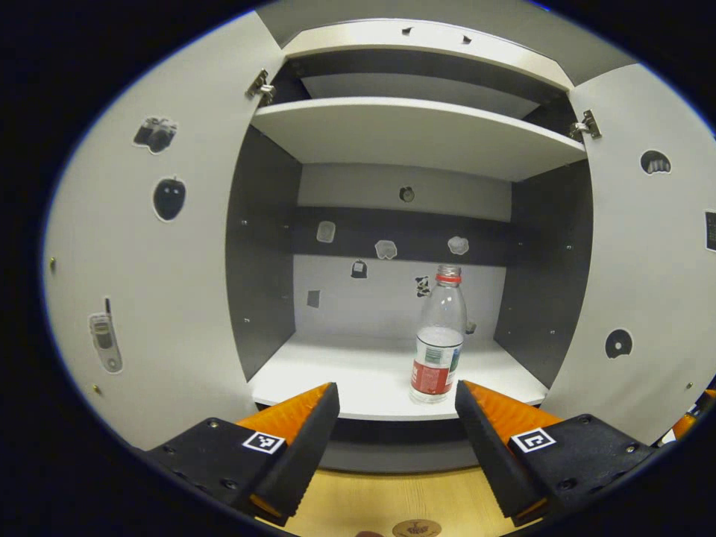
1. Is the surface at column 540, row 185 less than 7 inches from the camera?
No.
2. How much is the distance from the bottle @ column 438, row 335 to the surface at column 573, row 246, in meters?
Straight line: 0.263 meters.
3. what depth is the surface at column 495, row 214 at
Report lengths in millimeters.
Close to 470 millimeters.
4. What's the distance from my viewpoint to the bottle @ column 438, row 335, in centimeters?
Close to 24.9 centimeters.
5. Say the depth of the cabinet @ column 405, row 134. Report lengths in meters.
0.320 meters, roughly.
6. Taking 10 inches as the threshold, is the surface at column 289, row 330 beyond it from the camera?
Yes.
